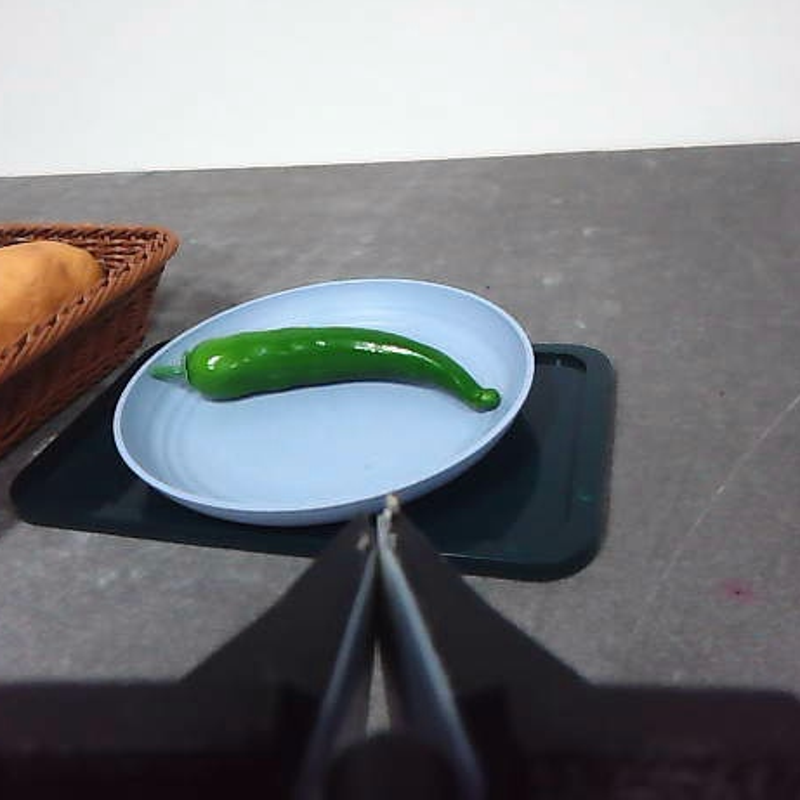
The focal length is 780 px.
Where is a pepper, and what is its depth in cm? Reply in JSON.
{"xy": [332, 360], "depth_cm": 39.6}
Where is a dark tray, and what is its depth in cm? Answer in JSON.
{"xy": [549, 488], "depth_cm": 32.1}
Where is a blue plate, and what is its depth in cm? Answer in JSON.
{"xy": [313, 462], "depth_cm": 35.4}
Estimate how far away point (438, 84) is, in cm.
70.6
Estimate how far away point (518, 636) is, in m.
0.090
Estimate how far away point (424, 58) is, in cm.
69.7
